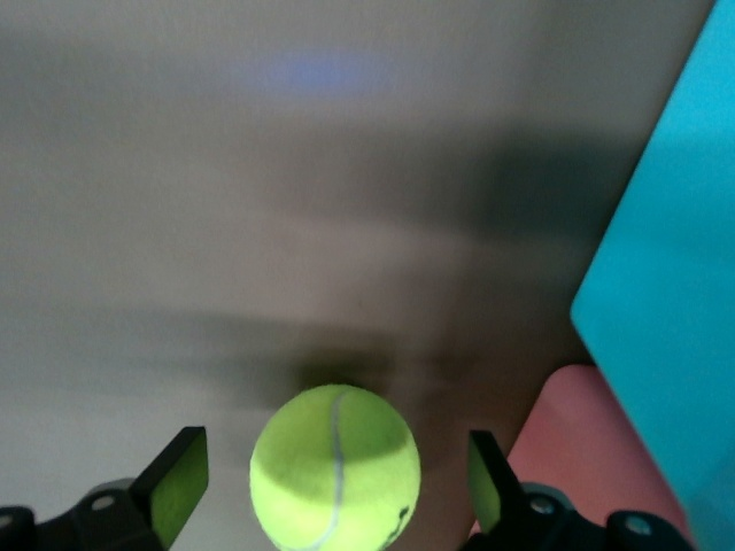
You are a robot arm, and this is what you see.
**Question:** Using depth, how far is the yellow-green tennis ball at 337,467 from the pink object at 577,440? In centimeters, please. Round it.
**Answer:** approx 9 centimeters

